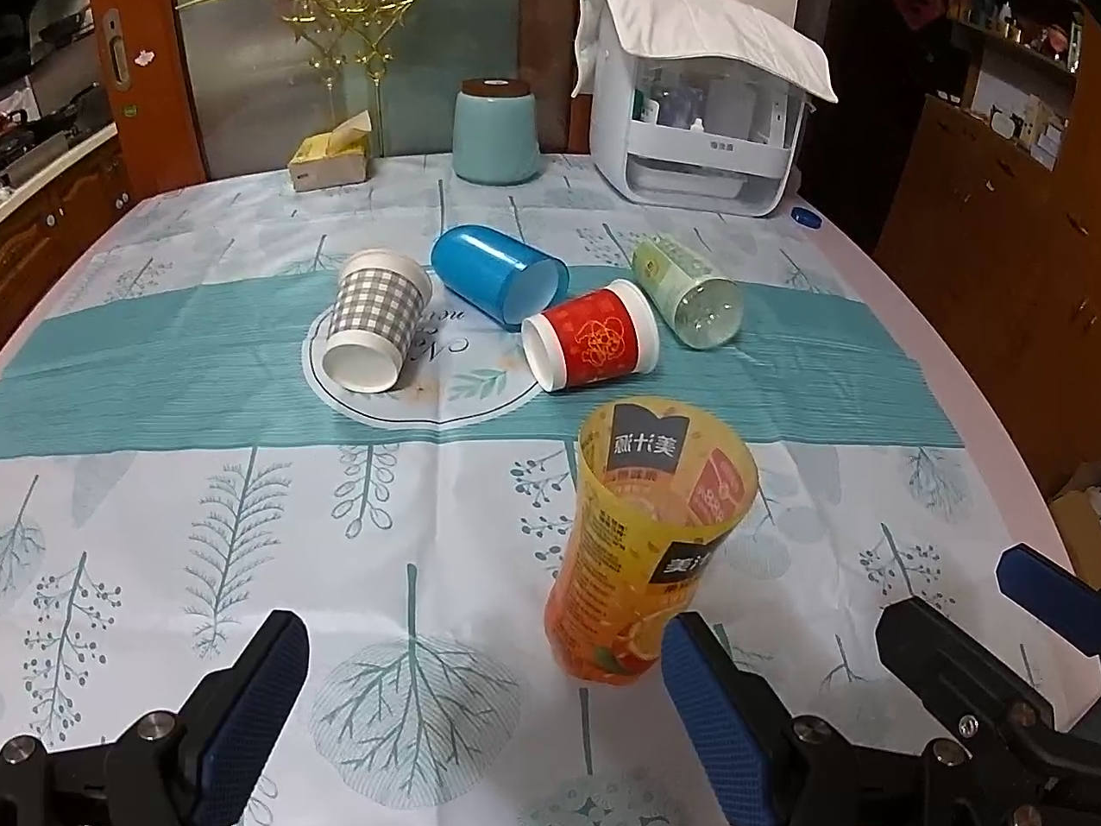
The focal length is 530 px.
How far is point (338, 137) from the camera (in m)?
0.60
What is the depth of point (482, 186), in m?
0.60
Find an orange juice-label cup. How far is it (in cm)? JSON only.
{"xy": [655, 543], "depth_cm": 15.5}
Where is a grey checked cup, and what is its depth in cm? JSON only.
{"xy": [372, 318], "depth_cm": 32.8}
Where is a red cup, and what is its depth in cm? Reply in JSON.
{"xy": [594, 336], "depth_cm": 32.6}
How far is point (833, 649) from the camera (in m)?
0.24
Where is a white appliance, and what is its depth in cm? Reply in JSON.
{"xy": [698, 129], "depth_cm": 48.4}
